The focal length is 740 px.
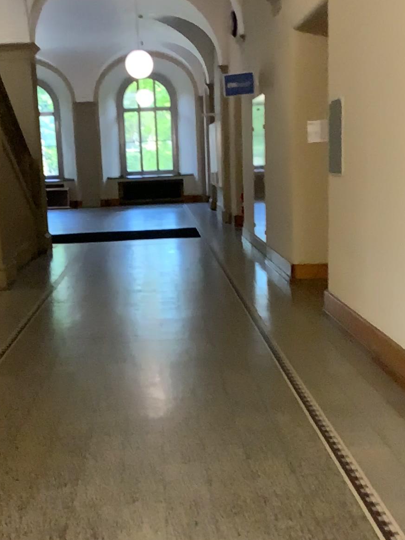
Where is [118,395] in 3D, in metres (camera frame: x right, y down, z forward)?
(-0.52, 0.77, 4.52)

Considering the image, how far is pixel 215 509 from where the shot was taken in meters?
3.06

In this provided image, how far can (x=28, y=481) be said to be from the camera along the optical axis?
3.35m

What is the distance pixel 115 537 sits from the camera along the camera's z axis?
2.84 metres

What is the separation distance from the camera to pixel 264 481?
331 cm

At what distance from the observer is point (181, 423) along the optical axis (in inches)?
160

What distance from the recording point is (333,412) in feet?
13.6

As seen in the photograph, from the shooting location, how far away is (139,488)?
3.26 meters

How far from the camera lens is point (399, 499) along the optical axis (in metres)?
3.10

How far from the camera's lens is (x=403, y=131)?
4440 mm
